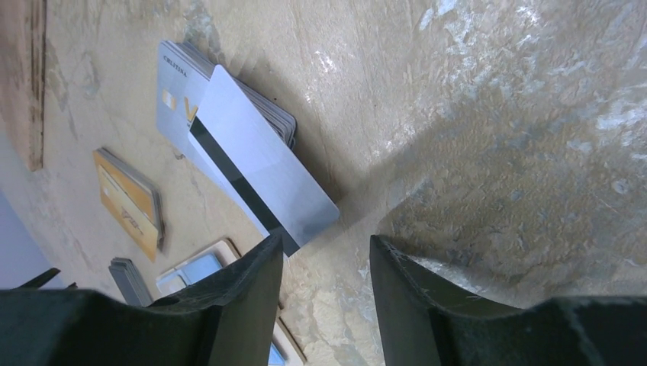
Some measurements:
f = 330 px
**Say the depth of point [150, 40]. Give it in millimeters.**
192

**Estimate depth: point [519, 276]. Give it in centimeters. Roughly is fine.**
12

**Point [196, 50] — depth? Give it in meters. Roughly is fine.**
0.17

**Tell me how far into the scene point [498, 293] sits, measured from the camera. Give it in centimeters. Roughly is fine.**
13

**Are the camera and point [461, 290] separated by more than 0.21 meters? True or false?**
False

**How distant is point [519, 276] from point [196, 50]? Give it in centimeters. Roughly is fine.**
18

